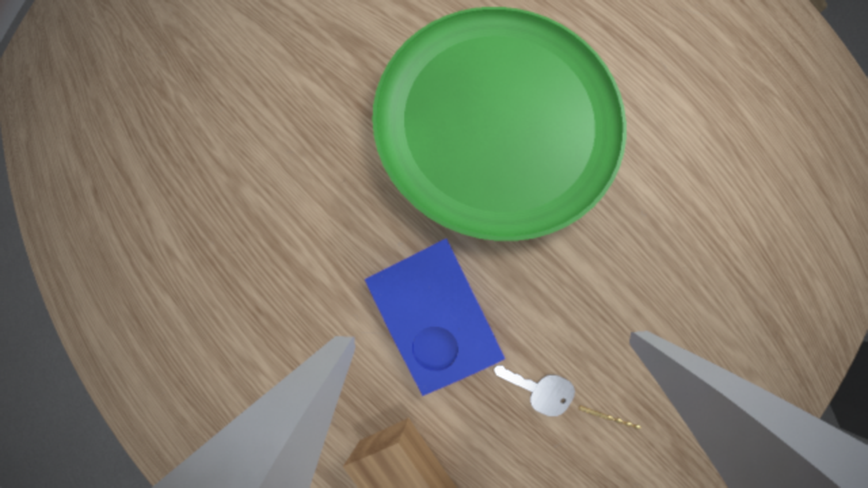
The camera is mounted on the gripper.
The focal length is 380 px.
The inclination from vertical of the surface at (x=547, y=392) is 90 degrees.
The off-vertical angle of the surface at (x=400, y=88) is 67 degrees.
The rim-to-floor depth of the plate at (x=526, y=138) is 1.2 cm.
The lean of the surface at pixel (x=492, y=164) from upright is 90 degrees.
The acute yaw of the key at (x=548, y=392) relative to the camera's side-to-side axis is 28 degrees.
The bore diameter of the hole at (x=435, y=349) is 2.8 cm.
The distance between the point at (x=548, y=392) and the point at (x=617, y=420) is 5.7 cm.
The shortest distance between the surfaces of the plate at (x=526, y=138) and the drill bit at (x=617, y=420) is 11.5 cm.
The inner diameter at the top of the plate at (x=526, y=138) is 15.7 cm.
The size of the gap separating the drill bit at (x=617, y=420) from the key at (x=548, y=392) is 0.8 cm.
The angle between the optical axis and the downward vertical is 6 degrees.
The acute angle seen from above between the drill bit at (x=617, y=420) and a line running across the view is 24 degrees.
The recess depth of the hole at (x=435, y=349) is 0.6 cm.
